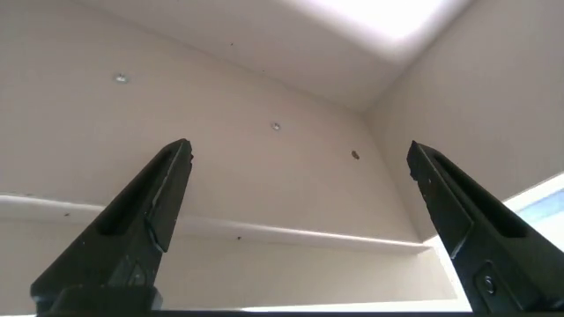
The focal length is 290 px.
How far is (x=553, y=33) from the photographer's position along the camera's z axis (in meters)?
0.168
